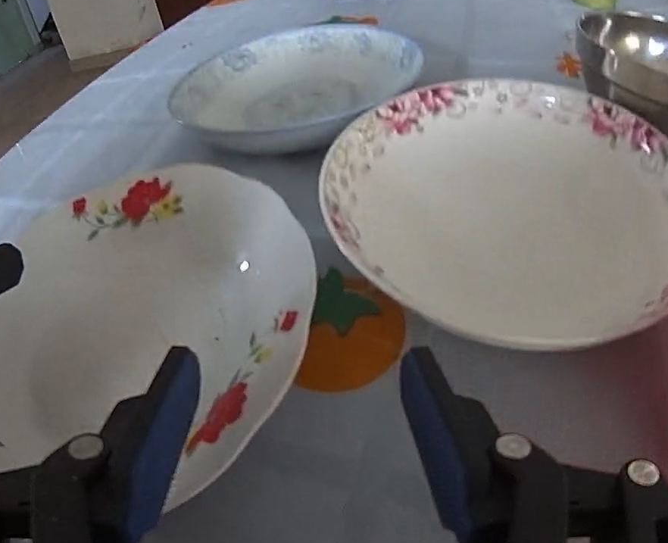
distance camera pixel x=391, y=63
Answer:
approximately 30.3cm
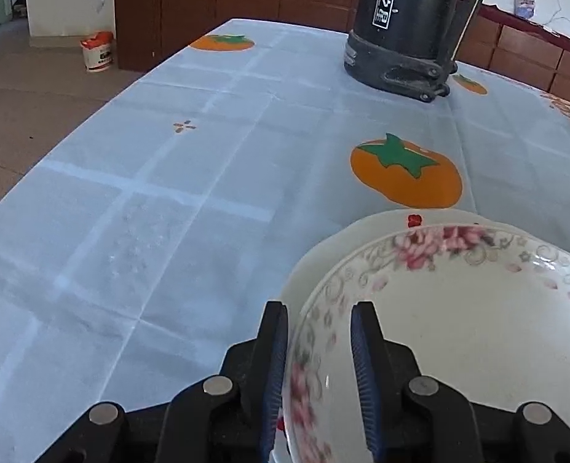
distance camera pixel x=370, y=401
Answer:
approximately 7.6cm
